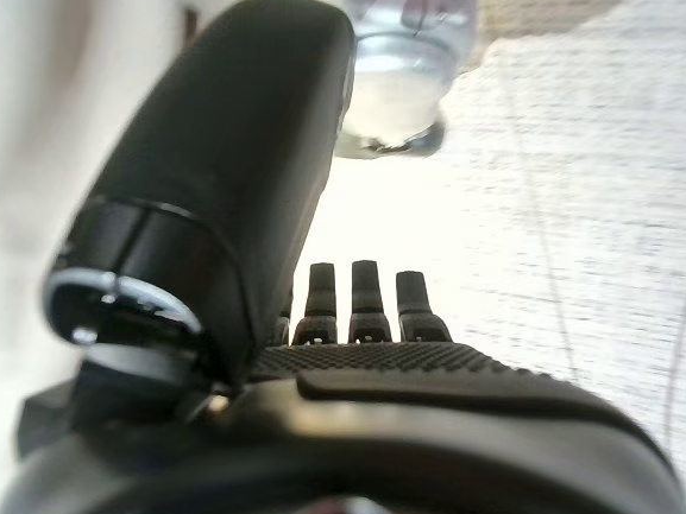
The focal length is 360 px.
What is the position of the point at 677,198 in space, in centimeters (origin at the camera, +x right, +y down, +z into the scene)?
(42.0, -7.4, 48.2)

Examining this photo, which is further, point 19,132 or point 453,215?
point 453,215

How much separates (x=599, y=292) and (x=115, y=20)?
2.204 ft

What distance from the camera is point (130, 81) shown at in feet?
1.15

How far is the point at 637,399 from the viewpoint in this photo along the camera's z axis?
1.837ft

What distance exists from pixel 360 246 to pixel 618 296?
1.203 ft

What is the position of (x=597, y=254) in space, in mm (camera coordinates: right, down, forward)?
(348, -4, 523)

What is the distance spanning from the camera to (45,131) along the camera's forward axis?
0.32 meters

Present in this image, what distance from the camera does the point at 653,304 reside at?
521mm

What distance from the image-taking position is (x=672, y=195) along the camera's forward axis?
1.581 feet

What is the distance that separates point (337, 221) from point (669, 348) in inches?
19.83

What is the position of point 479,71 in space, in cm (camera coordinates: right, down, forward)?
(18.2, -25.0, 49.9)

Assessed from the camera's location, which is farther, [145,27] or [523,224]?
[523,224]

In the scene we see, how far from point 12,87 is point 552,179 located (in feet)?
2.02

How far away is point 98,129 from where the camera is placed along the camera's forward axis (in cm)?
34.5

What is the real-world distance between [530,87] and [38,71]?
55.2 centimetres

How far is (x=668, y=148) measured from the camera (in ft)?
1.55

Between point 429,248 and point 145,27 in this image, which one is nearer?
point 145,27

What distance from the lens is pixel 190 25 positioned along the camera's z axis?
1.238 feet

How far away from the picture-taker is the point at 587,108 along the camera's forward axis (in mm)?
482

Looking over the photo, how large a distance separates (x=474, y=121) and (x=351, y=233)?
0.24m
